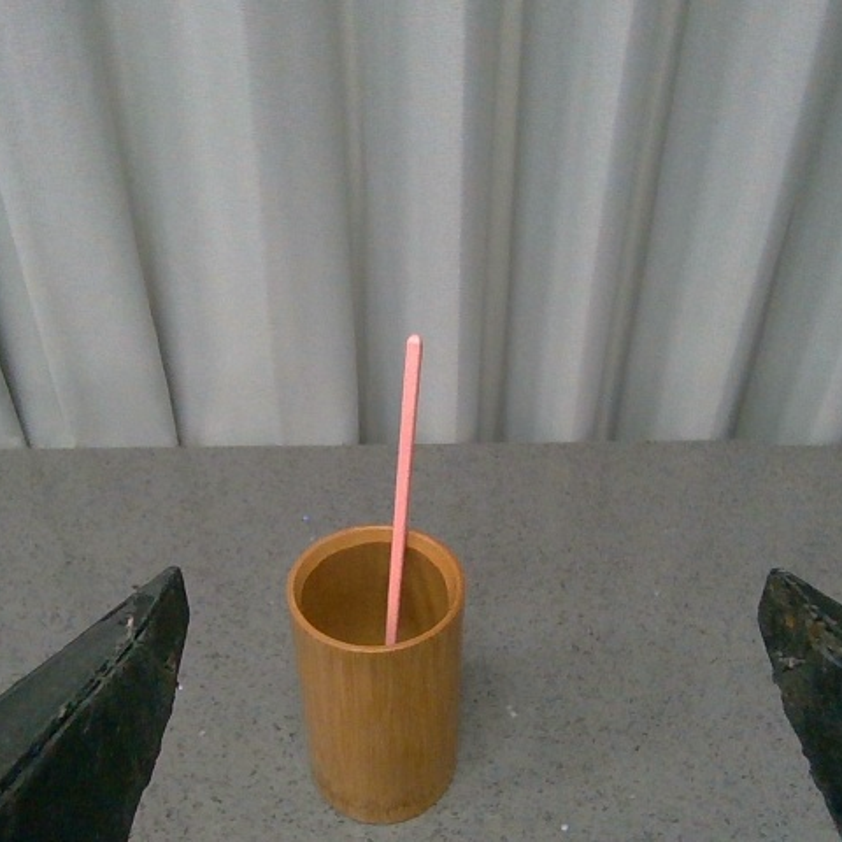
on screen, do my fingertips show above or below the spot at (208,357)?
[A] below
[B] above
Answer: A
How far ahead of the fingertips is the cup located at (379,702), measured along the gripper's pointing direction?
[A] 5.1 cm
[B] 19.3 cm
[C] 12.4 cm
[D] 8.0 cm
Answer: C
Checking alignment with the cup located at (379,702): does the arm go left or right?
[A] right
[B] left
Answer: B
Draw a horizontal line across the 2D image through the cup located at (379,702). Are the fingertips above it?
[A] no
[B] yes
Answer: B
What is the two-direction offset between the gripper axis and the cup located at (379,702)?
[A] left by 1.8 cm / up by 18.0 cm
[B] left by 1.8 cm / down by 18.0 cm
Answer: B
